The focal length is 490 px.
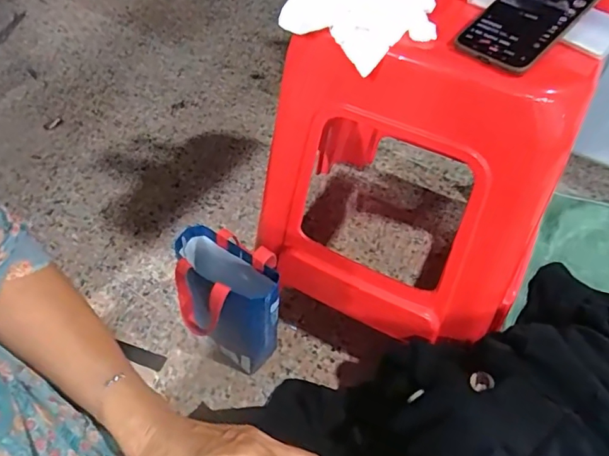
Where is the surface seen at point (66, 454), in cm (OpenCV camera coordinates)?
(-15.6, 14.8, 31.9)

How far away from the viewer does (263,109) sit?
1.160 m

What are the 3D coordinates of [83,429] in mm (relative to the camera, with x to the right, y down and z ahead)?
(-158, 143, 349)

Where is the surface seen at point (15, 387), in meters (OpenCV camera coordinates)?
(-0.194, 0.107, 0.325)

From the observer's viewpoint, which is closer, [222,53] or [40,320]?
[40,320]

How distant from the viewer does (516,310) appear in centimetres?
81.9

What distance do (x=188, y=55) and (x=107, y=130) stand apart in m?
0.324

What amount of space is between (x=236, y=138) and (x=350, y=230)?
35.2cm

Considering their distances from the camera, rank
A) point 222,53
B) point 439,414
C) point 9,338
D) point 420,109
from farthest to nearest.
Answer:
point 222,53, point 439,414, point 420,109, point 9,338

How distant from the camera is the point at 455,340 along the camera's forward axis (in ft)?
2.248

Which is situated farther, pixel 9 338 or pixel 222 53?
pixel 222 53

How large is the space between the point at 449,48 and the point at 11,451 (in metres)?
0.481

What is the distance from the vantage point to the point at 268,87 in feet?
3.947

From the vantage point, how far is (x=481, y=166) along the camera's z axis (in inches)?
20.13

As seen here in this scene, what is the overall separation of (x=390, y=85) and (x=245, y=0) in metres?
1.084

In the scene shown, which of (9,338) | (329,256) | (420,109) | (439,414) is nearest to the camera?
(9,338)

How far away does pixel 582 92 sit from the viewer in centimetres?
45.8

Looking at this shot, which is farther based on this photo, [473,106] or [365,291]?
[365,291]

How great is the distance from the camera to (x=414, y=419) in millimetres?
609

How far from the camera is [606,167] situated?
1.063m

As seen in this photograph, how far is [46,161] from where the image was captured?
103.0 centimetres

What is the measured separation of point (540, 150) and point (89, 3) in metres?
1.354

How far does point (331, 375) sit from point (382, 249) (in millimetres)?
272
